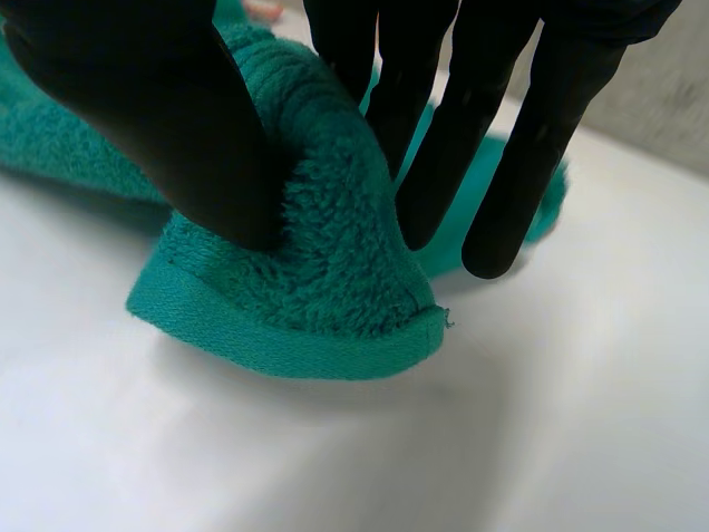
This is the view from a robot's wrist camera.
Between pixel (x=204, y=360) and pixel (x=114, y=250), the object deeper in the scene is pixel (x=114, y=250).
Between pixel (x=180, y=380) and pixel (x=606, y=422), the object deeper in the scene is pixel (x=606, y=422).
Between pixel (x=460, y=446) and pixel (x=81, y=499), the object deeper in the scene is pixel (x=460, y=446).
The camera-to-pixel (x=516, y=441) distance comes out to 155 millimeters.
